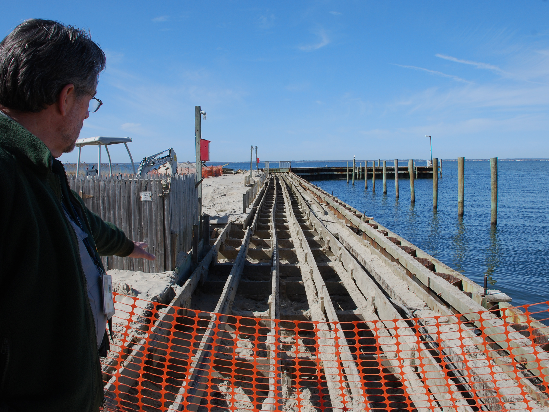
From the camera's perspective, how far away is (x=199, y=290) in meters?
5.93

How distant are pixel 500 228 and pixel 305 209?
1171cm

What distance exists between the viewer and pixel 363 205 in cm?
3191

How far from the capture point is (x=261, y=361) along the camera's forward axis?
351 cm

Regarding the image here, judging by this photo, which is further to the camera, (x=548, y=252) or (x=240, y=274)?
(x=548, y=252)

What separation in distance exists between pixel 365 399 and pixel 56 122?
2.86 meters

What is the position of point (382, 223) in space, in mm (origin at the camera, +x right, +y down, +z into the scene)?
(6790, 1090, 21610)

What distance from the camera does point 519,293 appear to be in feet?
32.2

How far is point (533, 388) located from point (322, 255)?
5.26m

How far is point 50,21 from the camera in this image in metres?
1.32

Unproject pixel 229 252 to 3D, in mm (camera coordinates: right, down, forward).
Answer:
(-1048, 1077, 8020)

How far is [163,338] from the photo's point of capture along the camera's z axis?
378 centimetres

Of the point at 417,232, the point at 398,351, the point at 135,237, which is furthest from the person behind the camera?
the point at 417,232

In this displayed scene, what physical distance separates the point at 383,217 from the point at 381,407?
22.3m

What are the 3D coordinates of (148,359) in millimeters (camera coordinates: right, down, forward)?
(-1206, 1475, 3336)

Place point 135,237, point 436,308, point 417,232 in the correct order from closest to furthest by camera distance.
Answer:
1. point 436,308
2. point 135,237
3. point 417,232

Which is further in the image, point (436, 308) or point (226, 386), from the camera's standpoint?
point (436, 308)

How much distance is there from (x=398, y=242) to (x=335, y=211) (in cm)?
668

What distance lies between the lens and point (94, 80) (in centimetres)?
148

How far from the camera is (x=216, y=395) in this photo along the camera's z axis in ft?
10.9

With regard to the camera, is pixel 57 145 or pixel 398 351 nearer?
pixel 57 145

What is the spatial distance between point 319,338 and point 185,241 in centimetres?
411

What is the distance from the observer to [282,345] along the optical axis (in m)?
4.03
